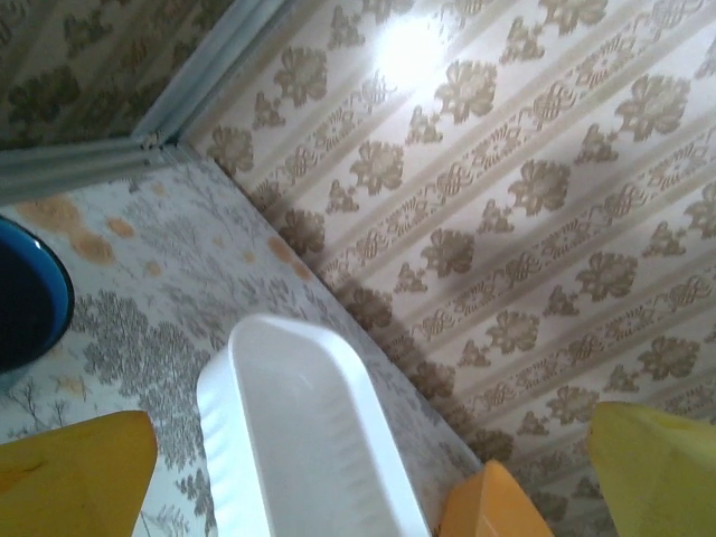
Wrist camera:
Operator: Length of the straight line joining the spot at (339, 455) and the spot at (493, 134)? I need it in centimeters. Tell me briefly.
Robot: approx 38.5 centimeters
Operator: Tell me the distance between the camera and the spot at (339, 455). I need it in centimeters. Tell me briefly.
Robot: Roughly 41.2 centimeters.
Operator: From the camera's point of view, is the spot at (420, 55) more than 20 centimeters away? Reply YES or NO.
Robot: YES.
Operator: So how far away from us is the spot at (493, 134) in this picture? I need it in centimeters. Tell me briefly.
Robot: That's 50.0 centimeters.
Operator: The spot at (613, 269) or the spot at (58, 446), which one's closer? Tell me briefly.
Robot: Pretty sure it's the spot at (58, 446).
Operator: Okay, the spot at (342, 192) versus the spot at (544, 83): which one's closer to the camera? Tell me briefly.
Robot: The spot at (544, 83), it seems.
Operator: Compute the norm of the vector from the spot at (58, 446) to the spot at (544, 83). I need it in centimeters. Tell me briefly.
Robot: About 52.3 centimeters apart.
